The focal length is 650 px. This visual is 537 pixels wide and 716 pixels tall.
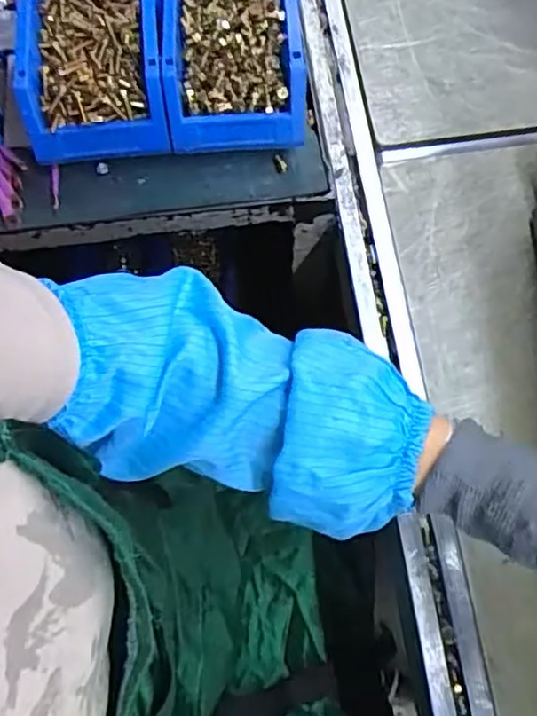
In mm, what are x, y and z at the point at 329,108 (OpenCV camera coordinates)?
(55, -223, 554)

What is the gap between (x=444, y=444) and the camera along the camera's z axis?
1.149 ft

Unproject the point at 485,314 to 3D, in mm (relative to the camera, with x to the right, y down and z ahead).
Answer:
(172, -37, 510)

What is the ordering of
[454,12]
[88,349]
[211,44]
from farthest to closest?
1. [454,12]
2. [211,44]
3. [88,349]

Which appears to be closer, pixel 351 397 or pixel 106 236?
pixel 351 397

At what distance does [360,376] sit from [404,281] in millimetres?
194

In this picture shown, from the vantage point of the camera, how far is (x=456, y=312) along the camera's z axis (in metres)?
0.512

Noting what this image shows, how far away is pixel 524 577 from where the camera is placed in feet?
1.544

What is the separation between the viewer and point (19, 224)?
0.516 meters

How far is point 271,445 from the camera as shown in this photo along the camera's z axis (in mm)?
366

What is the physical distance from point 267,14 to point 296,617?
52.9 cm

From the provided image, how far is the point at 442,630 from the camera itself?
0.466 m

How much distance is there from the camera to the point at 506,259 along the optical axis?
518mm

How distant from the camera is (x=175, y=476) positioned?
0.560m

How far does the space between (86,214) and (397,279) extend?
0.834 ft

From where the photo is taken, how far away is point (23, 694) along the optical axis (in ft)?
0.894

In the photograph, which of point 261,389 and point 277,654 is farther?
point 277,654

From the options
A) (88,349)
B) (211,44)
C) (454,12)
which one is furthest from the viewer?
(454,12)

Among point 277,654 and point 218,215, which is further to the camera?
point 277,654

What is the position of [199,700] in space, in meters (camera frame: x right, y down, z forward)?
(-0.048, 0.239, 0.505)

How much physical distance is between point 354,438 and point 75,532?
0.454 feet

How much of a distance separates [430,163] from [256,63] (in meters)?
0.173

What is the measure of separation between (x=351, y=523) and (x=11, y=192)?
36.9 cm
